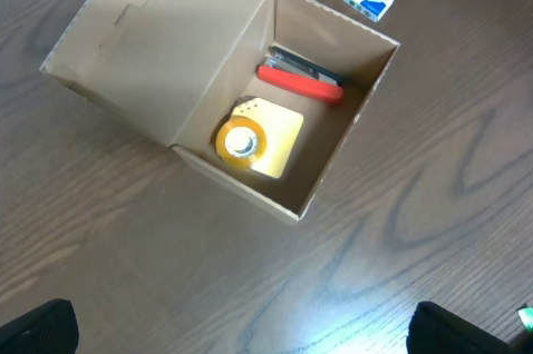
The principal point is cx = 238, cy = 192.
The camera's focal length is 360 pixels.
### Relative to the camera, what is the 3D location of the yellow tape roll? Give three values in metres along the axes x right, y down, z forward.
[0.003, -0.063, 0.403]

